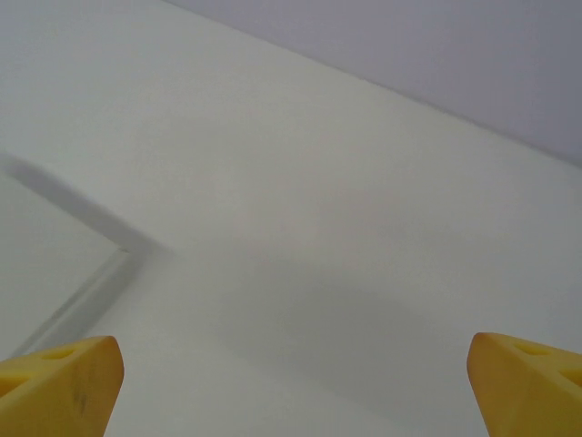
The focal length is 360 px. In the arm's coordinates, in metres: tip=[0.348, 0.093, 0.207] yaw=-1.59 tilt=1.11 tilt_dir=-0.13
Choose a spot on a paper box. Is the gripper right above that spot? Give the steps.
Paper box: pixel (45, 264)
Where the gripper would land: (237, 428)
Gap right in the picture ≈ -0.154 m
Gap up in the picture ≈ 0.103 m
Picture right, in the arm's axes = (cos(yaw), sin(yaw)) = (cos(-1.59), sin(-1.59)) = (-0.019, -1.000)
Picture up, in the arm's axes = (-sin(yaw), cos(yaw)) = (1.000, -0.019)
Move = gap right · picture right + gap up · picture up = -0.154 · (-0.019, -1.000) + 0.103 · (1.000, -0.019) = (0.106, 0.152) m
New position = tip + move = (0.348, 0.093) + (0.106, 0.152) = (0.454, 0.245) m
Distance to move = √(0.106² + 0.152²) = 0.185 m
Lined up (within 0.02 m)? 0.185 ≥ 0.02, so no
